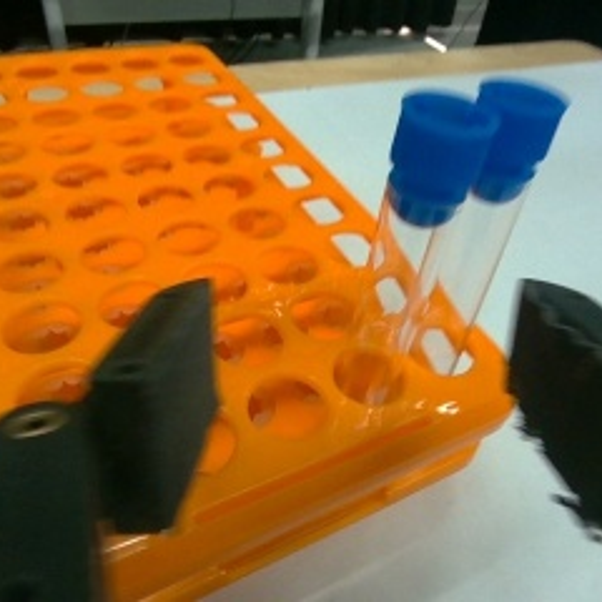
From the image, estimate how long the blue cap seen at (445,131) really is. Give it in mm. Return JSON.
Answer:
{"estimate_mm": 23}
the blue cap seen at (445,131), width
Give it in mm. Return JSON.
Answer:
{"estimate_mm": 14}
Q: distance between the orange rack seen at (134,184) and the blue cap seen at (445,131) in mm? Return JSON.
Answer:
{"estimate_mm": 130}
